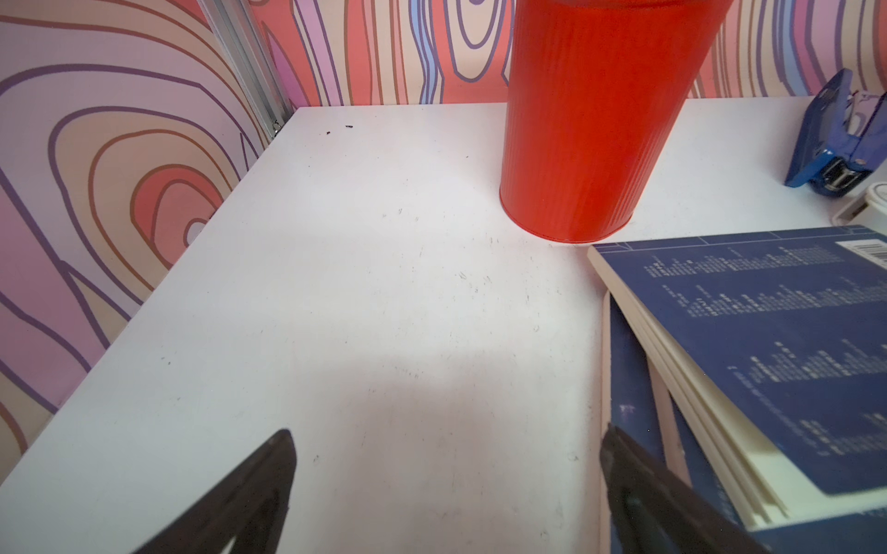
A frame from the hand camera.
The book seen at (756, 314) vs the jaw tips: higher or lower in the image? higher
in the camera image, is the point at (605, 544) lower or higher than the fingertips lower
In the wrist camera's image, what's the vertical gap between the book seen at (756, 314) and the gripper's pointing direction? up: 0.7 cm
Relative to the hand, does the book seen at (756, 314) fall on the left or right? right
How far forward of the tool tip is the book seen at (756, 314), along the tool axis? ~5.8 cm
